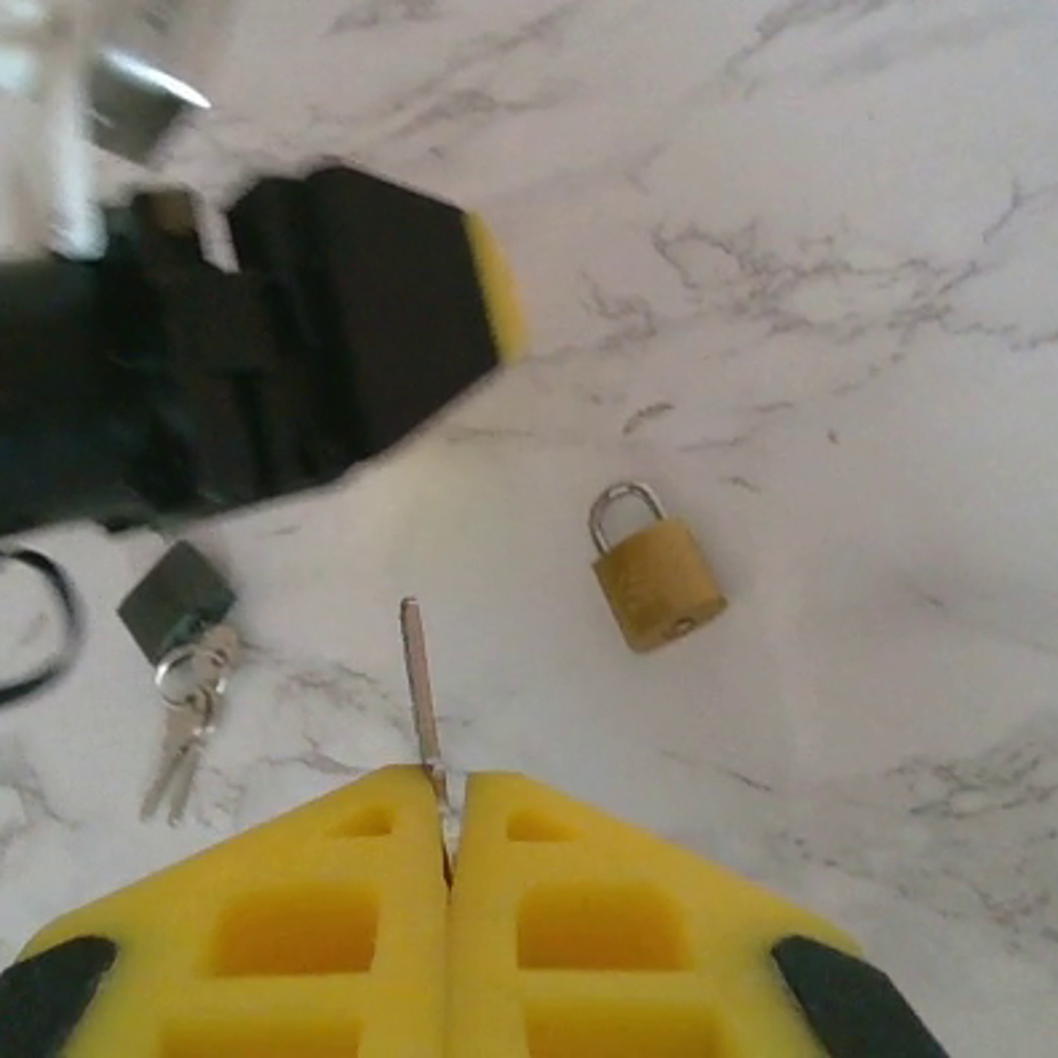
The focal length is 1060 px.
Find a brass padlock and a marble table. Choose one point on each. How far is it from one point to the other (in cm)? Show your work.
Brass padlock: pixel (655, 567), depth ≈ 24.6 cm
Marble table: pixel (976, 177), depth ≈ 26.4 cm
Offset across the image ≈ 12.8 cm
Depth offset = 26.4 - 24.6 = 1.8 cm
Straight-line distance = √(offset across the image² + depth offset²) = √(12.8² + 1.8²) = 12.9 cm
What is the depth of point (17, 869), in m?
0.315
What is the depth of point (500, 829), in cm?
8.0
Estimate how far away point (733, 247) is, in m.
0.291
